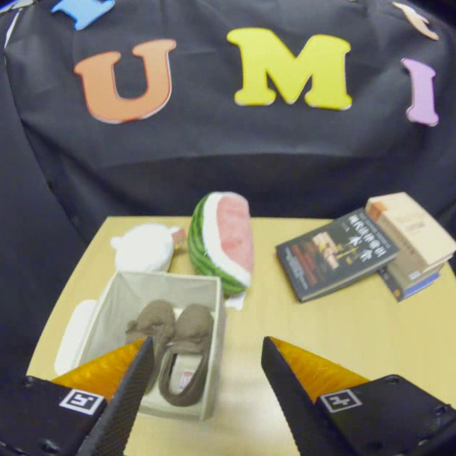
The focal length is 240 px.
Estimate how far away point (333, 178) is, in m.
0.706
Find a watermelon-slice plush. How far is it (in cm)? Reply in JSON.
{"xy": [224, 240], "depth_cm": 51.0}
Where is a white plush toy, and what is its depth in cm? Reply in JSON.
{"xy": [143, 248], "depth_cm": 54.6}
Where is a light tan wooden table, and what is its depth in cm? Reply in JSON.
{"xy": [366, 331], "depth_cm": 41.5}
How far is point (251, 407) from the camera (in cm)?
32.9
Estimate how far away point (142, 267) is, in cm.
51.9
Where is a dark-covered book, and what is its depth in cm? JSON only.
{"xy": [334, 253], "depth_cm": 51.0}
